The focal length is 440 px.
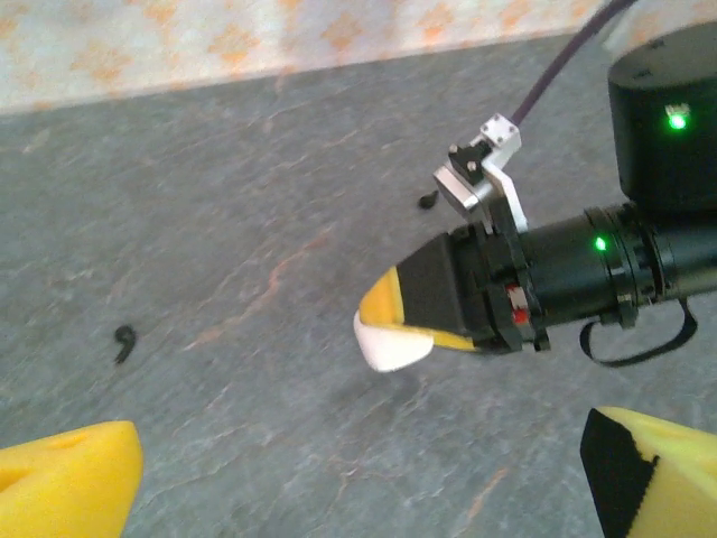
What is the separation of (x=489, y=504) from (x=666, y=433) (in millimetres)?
323

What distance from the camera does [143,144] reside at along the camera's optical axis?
471 mm

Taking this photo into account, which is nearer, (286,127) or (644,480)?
(644,480)

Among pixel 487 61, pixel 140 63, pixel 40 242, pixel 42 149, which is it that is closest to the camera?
pixel 40 242

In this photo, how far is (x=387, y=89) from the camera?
579mm

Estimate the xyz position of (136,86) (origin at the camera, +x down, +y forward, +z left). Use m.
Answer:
(-0.212, 0.505, 0.251)

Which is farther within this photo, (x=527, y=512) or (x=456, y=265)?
(x=527, y=512)

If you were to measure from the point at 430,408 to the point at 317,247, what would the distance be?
0.187m

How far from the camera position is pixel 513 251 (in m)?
0.216

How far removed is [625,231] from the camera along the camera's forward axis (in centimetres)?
21.9

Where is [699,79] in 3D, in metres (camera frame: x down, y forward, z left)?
(-0.070, 0.160, -0.127)

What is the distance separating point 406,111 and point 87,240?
0.393 meters

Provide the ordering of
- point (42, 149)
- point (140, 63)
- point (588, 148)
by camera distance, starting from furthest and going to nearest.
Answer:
1. point (588, 148)
2. point (140, 63)
3. point (42, 149)

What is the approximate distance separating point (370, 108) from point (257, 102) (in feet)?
0.459

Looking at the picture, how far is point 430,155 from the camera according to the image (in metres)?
0.532

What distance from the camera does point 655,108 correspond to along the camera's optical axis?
17.1 cm

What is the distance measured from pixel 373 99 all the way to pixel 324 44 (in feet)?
0.315

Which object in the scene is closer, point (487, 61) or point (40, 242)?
point (40, 242)

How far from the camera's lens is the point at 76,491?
72 millimetres

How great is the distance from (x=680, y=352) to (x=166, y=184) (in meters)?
0.558

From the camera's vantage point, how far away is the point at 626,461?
7.7 cm

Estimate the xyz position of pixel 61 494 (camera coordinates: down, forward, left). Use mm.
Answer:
(35, 69, 46)

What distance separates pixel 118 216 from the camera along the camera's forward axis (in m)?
0.423
